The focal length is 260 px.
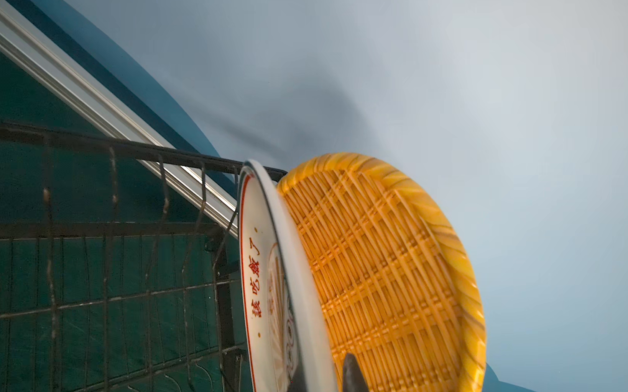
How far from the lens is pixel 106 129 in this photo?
31.2 centimetres

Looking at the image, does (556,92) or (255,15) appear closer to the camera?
(556,92)

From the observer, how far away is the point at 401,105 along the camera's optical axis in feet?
0.690

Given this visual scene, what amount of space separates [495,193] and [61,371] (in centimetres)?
45.8

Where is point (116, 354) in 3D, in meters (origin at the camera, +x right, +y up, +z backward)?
(-0.227, -0.171, -0.292)

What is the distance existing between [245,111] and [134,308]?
0.259m

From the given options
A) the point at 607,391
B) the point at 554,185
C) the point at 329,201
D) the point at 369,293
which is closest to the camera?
the point at 369,293

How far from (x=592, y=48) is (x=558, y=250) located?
17.9cm

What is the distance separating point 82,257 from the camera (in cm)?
30.0

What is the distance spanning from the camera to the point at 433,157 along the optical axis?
0.750 ft

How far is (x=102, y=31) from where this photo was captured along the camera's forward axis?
287 mm

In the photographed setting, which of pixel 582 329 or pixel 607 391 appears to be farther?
pixel 607 391

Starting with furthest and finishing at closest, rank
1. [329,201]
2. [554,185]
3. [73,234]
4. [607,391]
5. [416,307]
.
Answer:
[607,391] > [73,234] > [554,185] > [329,201] > [416,307]

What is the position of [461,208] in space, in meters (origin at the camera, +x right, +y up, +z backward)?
(0.149, -0.013, -0.253)

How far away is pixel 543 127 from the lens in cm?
18.0

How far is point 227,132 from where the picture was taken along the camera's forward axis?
0.310 m

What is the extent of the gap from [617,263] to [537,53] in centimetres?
21.5

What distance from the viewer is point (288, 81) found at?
0.238 metres

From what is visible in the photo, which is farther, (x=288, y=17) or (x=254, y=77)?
(x=254, y=77)

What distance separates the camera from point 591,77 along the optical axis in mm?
154

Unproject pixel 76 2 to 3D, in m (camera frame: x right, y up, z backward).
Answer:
(-0.227, 0.174, -0.277)

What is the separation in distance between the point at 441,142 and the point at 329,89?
0.104 meters
